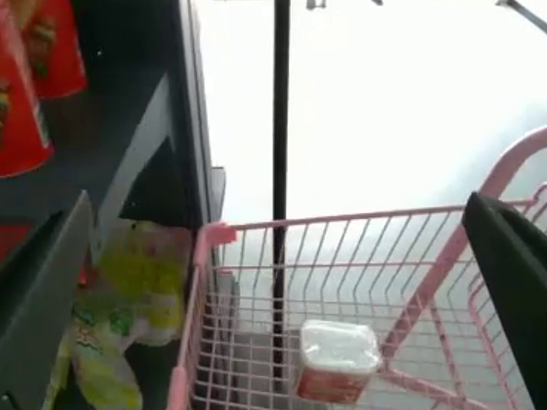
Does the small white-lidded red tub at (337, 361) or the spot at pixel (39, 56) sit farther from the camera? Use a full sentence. Out of the small white-lidded red tub at (337, 361) and the spot at pixel (39, 56), the one further from the camera is the small white-lidded red tub at (337, 361).
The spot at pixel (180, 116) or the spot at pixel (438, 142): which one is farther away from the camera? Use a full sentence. Out of the spot at pixel (180, 116) and the spot at pixel (438, 142), the one further from the camera is the spot at pixel (438, 142).
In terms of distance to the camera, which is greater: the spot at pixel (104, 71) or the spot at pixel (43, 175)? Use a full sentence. Between the spot at pixel (104, 71) and the spot at pixel (43, 175), the one lying at greater depth is the spot at pixel (104, 71).
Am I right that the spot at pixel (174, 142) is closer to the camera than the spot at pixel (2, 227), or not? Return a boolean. False
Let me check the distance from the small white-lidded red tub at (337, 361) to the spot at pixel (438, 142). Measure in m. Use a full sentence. The small white-lidded red tub at (337, 361) and the spot at pixel (438, 142) are 2.052 metres apart.
